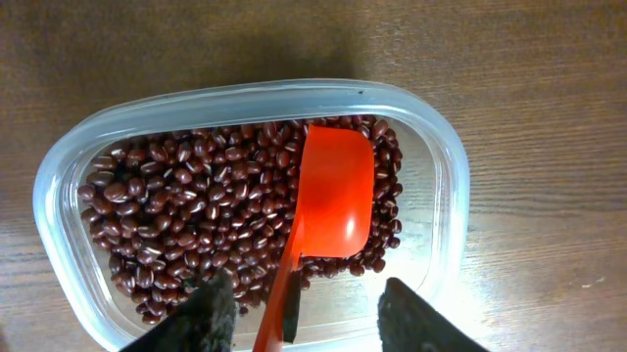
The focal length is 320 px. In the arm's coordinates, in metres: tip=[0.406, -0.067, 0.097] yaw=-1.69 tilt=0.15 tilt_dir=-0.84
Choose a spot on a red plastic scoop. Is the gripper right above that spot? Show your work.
Red plastic scoop: at (334, 205)
Going straight down, the gripper lands at: (299, 214)
Offset right in the picture ≈ 0.011 m
Offset up in the picture ≈ 0.017 m
Picture right, in the arm's axes = (cos(yaw), sin(yaw)) = (cos(-1.69), sin(-1.69)) = (-0.119, -0.993)
Picture up, in the arm's axes = (-sin(yaw), cos(yaw)) = (0.993, -0.119)
Move = offset right · picture right + offset up · picture up = 0.011 · (-0.119, -0.993) + 0.017 · (0.993, -0.119) = (0.016, -0.013) m
Goal = tip + move = (0.406, -0.067) + (0.016, -0.013) = (0.422, -0.080) m
Length of the move = √(0.016² + (-0.013)²) = 0.021 m
Lined up (within 0.02 m)? 0.021 ≥ 0.02, so no
